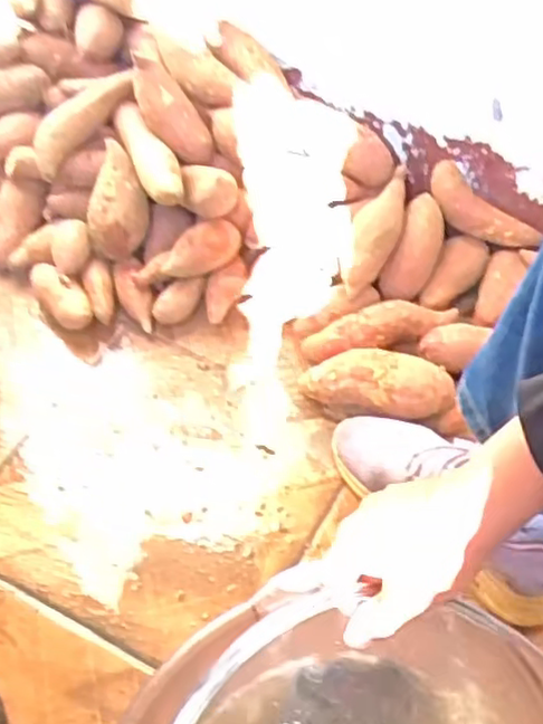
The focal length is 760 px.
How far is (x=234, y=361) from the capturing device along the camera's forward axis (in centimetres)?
83.8

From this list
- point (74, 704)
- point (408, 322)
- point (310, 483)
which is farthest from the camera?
point (408, 322)

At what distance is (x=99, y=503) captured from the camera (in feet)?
2.382

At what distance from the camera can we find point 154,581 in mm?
680

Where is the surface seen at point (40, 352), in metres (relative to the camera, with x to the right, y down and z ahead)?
(-0.253, -0.009, 0.858)

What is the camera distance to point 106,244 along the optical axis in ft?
2.864

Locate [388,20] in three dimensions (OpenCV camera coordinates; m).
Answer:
(0.111, -0.321, 0.739)

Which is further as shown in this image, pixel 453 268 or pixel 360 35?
pixel 453 268

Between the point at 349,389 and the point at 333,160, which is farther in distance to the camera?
the point at 333,160

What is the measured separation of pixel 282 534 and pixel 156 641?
5.74 inches

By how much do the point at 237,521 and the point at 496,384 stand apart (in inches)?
10.95

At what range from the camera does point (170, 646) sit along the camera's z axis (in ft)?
2.116

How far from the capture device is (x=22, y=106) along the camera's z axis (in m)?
0.942

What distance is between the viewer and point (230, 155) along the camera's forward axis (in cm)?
88.4

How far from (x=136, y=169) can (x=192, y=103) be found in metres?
0.094

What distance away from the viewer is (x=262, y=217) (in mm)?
897

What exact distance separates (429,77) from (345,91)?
0.120 meters

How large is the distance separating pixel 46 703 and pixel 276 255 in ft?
1.743

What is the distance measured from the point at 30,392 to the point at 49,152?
0.911 ft

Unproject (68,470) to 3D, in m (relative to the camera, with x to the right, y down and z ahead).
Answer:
(-0.197, 0.107, 0.748)

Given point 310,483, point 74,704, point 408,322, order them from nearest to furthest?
1. point 74,704
2. point 310,483
3. point 408,322

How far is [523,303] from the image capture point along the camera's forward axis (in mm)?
549

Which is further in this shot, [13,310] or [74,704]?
[13,310]
